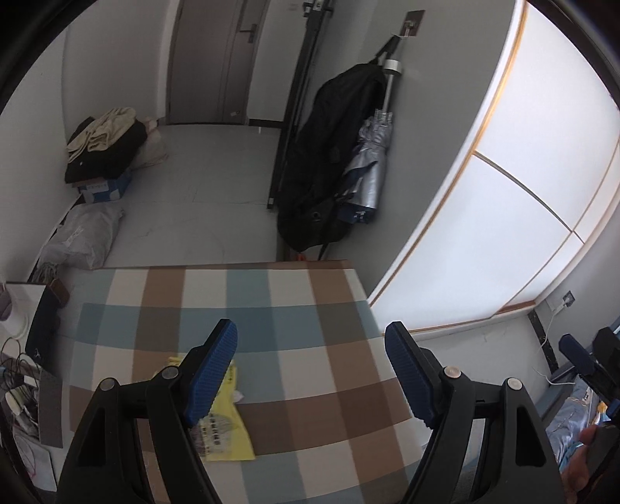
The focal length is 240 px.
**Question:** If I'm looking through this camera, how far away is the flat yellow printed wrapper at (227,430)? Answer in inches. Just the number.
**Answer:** 7.7

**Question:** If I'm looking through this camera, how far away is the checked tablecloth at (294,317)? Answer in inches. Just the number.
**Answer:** 12.6

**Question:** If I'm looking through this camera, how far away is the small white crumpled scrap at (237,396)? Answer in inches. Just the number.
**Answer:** 8.9

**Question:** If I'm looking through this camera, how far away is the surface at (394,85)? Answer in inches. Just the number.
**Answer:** 13.5

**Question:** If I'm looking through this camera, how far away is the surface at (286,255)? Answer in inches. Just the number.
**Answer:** 37.8

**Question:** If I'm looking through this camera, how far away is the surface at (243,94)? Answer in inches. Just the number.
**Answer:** 71.2

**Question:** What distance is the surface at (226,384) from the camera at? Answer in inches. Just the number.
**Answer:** 8.7

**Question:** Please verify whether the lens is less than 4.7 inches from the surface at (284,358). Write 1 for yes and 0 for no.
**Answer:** 0

